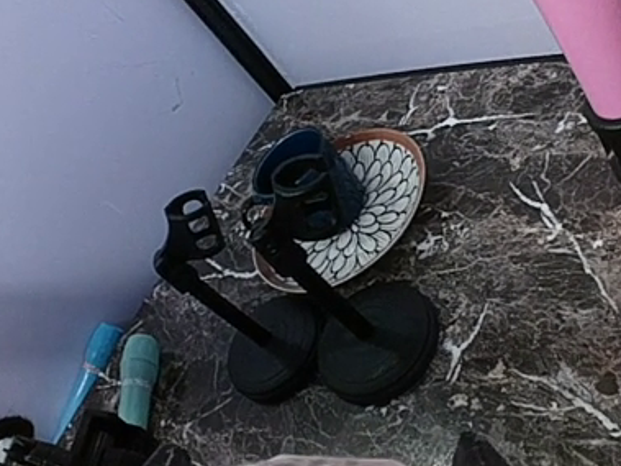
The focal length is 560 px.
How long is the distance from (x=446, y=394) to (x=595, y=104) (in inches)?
10.24

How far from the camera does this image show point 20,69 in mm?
650

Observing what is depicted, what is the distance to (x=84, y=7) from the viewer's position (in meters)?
0.697

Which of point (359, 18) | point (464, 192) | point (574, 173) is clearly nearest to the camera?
point (574, 173)

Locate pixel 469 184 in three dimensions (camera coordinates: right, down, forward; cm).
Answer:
(15.1, -4.5, 51.9)

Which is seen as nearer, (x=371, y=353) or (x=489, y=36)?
(x=371, y=353)

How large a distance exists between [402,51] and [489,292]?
39.7 cm

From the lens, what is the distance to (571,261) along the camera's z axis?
404 mm

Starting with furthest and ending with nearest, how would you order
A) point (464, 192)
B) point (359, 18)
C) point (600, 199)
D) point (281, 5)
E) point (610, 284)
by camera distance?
point (281, 5)
point (359, 18)
point (464, 192)
point (600, 199)
point (610, 284)

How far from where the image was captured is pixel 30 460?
0.465ft

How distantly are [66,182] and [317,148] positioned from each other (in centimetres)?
37.4

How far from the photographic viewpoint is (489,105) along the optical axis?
1.869ft

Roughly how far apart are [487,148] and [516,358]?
0.230 m

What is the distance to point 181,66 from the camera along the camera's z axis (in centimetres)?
81.4

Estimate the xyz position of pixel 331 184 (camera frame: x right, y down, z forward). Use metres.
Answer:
(0.013, -0.030, 0.348)

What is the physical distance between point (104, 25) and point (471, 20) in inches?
19.66

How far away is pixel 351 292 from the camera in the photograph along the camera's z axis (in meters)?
0.530

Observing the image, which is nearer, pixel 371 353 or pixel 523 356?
pixel 523 356

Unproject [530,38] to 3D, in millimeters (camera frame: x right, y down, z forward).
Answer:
(248, -216, 572)

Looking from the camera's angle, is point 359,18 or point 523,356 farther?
point 359,18

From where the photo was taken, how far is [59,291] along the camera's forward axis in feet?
2.358

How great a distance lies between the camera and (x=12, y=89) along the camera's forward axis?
0.646m

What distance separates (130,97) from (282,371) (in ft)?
1.569
